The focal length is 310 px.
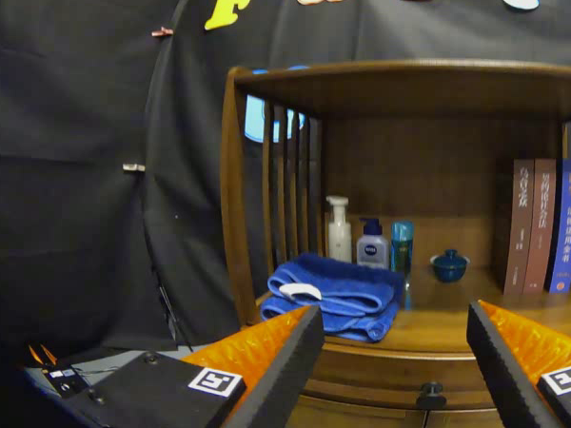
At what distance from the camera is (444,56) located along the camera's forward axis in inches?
31.52

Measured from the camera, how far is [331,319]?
0.38m

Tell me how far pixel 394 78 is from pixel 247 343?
0.34 meters

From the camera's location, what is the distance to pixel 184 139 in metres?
1.24

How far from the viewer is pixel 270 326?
13.2cm

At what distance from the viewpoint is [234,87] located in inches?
15.11

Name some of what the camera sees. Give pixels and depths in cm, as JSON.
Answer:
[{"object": "white pump bottle", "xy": [339, 230], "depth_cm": 57.8}, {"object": "wooden cabinet", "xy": [441, 98], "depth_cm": 38.3}, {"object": "countertop", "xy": [462, 301], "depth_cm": 43.0}, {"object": "folded blue towel", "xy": [337, 295], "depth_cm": 40.6}, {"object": "small dark blue lidded bowl", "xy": [449, 264], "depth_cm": 50.7}, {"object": "closed brown wooden drawer", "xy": [389, 375], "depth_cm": 33.5}]

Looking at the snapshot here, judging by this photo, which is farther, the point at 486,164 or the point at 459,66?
the point at 486,164

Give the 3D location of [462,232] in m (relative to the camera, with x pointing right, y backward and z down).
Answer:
(0.363, -0.573, 0.053)

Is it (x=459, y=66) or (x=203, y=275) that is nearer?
(x=459, y=66)

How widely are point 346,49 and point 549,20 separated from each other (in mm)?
802

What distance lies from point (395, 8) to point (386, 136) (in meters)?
0.72

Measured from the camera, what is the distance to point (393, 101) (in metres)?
0.43

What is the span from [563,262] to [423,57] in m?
0.85

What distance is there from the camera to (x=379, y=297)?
384mm

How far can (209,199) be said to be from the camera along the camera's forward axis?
1244 mm

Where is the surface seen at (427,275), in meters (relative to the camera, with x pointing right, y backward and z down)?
(0.269, -0.557, 0.145)

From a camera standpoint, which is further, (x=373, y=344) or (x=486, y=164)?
(x=486, y=164)
